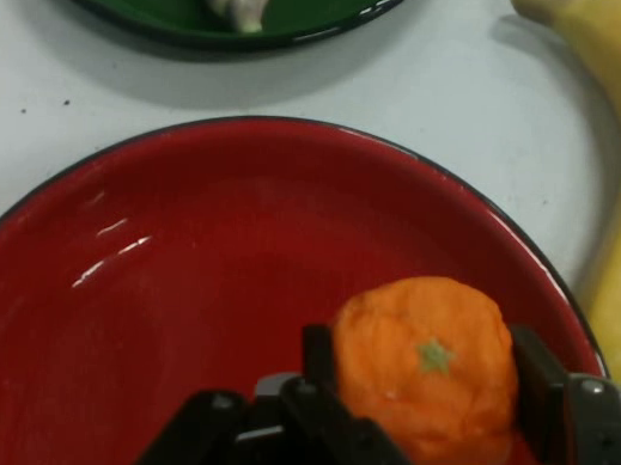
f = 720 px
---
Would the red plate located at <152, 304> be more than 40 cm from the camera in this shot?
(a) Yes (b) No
b
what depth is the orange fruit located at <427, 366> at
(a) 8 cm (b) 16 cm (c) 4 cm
b
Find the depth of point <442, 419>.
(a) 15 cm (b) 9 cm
a
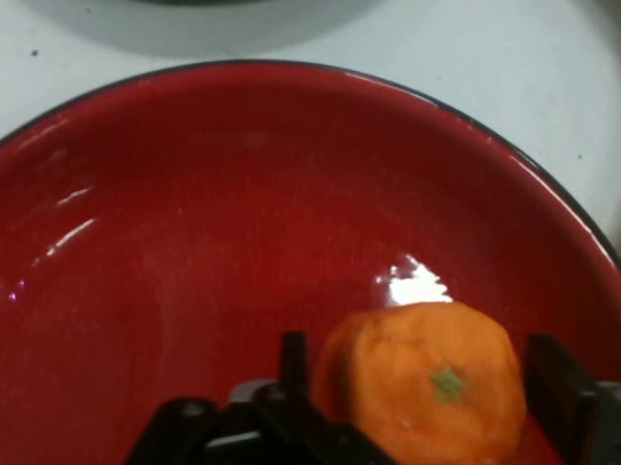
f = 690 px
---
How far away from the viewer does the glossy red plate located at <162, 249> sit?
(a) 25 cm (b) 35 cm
a
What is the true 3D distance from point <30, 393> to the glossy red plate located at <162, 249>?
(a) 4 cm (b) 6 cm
b
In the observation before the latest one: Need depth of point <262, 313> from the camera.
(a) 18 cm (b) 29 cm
b
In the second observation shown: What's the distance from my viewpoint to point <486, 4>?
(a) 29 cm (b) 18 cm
a
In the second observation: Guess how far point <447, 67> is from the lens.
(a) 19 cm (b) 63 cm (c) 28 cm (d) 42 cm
c
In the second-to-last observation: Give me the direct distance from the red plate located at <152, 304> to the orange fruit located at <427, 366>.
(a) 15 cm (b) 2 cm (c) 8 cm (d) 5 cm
a
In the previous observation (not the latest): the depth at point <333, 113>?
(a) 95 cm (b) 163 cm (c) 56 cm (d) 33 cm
d
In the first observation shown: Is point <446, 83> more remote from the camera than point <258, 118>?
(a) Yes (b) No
a
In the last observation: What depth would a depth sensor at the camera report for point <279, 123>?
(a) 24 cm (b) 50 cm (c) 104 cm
a
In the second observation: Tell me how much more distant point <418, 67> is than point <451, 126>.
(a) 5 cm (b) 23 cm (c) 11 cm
a
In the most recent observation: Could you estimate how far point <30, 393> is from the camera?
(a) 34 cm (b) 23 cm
b
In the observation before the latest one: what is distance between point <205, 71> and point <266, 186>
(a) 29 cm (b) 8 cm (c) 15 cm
b
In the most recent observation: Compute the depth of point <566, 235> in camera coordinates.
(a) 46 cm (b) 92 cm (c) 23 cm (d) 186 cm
c
